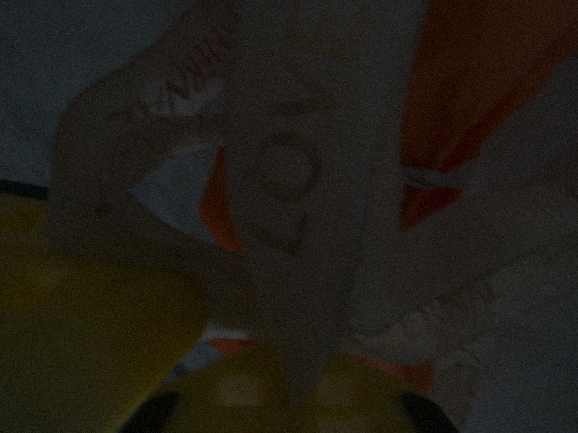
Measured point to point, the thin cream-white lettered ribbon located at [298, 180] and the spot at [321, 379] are 4.2cm apart.
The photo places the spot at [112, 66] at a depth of 24.7cm.
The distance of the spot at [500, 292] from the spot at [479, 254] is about 2.1cm.
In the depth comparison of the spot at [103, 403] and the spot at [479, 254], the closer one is the spot at [103, 403].
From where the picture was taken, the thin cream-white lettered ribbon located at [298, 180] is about 4.9cm away.
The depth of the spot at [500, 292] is 9.8cm.
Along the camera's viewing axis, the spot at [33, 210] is 8.1cm out.
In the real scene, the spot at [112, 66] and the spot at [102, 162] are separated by 22.0cm, point to point.
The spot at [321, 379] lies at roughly 6.9cm from the camera.
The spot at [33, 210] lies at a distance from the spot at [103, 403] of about 4.8cm.
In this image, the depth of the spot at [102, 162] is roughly 7.0cm.
